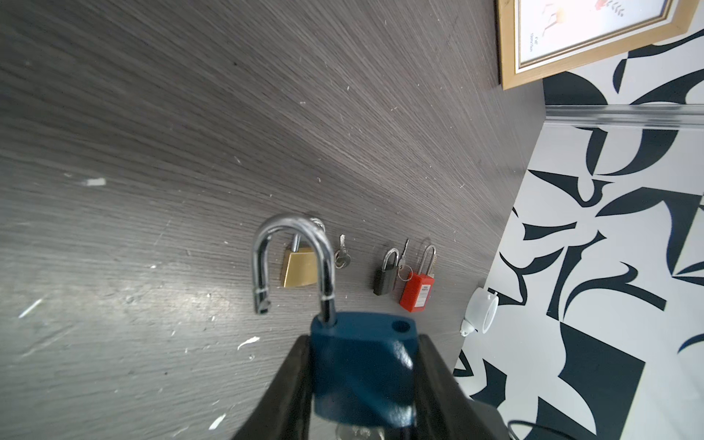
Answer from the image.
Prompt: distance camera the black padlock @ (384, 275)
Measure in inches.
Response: I'd say 10.8 inches.

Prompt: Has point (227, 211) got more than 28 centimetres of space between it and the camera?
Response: no

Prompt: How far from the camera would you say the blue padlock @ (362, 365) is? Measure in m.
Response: Estimated at 0.083 metres.

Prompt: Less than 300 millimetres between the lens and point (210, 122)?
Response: yes

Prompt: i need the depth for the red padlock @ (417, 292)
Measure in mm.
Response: 322 millimetres, roughly.

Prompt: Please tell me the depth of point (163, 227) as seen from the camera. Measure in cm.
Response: Close to 13.2 centimetres.

